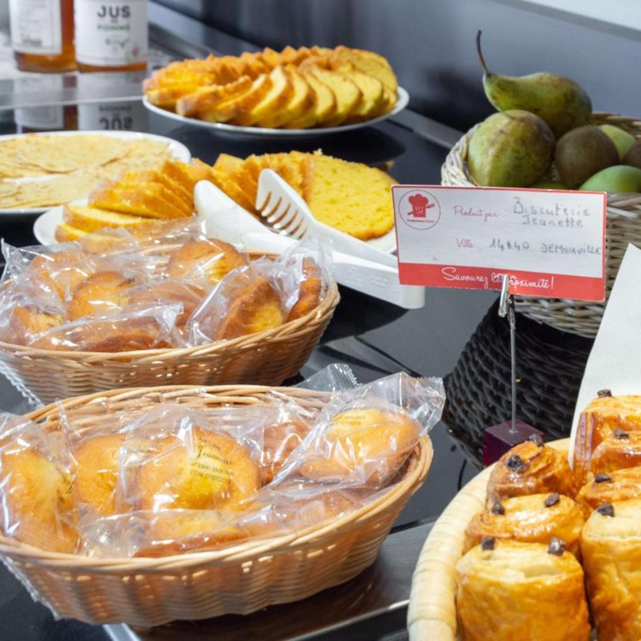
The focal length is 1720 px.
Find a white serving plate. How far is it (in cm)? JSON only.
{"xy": [56, 216], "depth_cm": 132.5}
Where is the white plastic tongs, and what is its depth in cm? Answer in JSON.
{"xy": [278, 242], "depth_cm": 123.4}
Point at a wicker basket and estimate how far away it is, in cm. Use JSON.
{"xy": [154, 365], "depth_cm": 103.1}
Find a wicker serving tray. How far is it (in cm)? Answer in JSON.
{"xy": [202, 568], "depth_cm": 85.8}
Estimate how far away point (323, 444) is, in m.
0.944
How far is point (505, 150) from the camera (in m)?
1.197
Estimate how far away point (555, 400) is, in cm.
111.6
